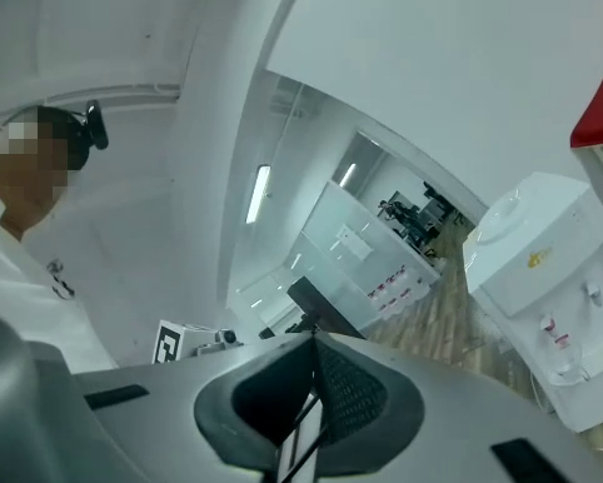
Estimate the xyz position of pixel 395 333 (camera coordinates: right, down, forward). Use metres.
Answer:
(1.247, 1.237, 2.226)

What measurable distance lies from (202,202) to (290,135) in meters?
1.802

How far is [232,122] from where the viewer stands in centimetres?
112.4

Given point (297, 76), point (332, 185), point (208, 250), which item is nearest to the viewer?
point (297, 76)

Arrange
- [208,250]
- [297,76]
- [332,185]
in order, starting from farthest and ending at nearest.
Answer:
[332,185]
[208,250]
[297,76]

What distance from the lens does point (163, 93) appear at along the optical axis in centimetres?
142.5

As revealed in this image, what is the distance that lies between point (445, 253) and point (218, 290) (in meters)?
3.629

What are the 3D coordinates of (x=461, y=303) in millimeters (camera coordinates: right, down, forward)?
(1516, 601, 1433)

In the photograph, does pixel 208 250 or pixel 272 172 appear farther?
pixel 272 172

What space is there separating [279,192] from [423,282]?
9.344 feet

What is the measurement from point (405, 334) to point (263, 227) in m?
3.137

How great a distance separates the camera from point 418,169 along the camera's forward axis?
205.2cm

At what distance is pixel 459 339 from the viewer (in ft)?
3.624

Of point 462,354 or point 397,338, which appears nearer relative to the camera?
point 462,354

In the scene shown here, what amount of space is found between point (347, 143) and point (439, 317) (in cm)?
256.3

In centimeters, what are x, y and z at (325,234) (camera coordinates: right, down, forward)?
(43.3, -12.2, 335.7)

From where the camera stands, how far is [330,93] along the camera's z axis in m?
0.723

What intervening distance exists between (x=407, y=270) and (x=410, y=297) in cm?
42.6

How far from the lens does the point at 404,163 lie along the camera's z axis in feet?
7.187

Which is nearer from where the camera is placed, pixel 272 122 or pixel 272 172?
pixel 272 122

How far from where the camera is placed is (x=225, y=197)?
1489 mm

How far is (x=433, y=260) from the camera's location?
2542 millimetres

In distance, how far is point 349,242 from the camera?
3.073 m
